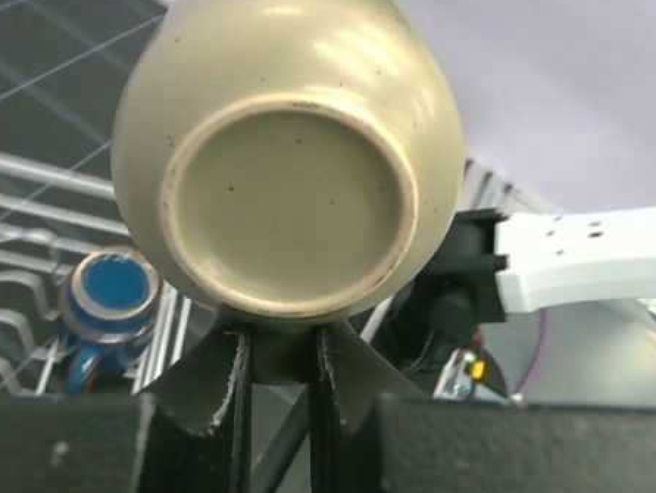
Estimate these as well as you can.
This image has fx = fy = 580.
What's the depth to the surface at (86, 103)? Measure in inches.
22.6 in.
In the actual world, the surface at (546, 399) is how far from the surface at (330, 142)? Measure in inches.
21.8 in.
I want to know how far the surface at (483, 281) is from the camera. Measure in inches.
16.7 in.
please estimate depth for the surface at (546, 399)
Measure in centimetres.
56.8 cm.
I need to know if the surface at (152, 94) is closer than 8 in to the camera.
Yep.
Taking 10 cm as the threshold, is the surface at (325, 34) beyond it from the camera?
Nope.
